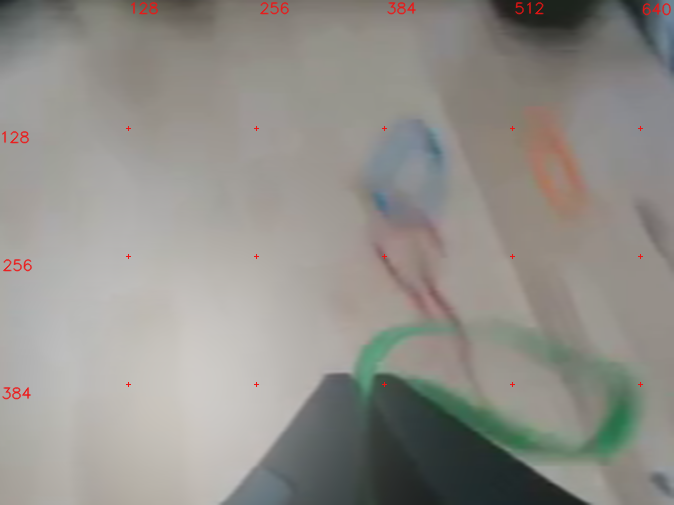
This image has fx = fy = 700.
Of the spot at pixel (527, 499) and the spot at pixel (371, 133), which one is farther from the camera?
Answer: The spot at pixel (371, 133).
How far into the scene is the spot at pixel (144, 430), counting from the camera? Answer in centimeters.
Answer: Roughly 30.5 cm.
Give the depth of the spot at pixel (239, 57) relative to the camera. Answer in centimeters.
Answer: Roughly 47.1 cm.
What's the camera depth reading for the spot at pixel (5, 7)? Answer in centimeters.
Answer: Roughly 19.4 cm.
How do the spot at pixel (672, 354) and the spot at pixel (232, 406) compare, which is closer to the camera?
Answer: The spot at pixel (232, 406).
